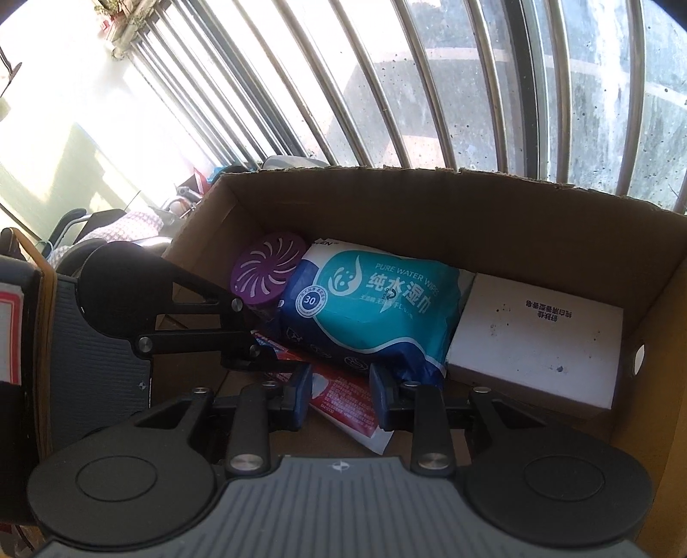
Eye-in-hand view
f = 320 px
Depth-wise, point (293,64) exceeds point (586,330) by 48.2 cm.
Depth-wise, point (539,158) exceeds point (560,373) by 38.8 cm.
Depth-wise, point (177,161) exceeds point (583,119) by 95.1 cm.
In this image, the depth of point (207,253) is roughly 22.2 cm.
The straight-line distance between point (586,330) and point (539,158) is 55.7 cm.
